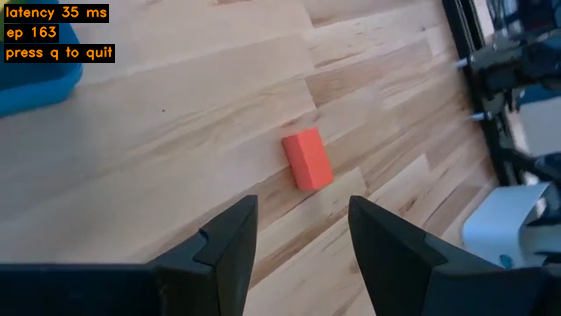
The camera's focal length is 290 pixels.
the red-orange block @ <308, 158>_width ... 4 cm
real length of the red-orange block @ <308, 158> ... 6 cm
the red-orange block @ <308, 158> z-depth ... 29 cm
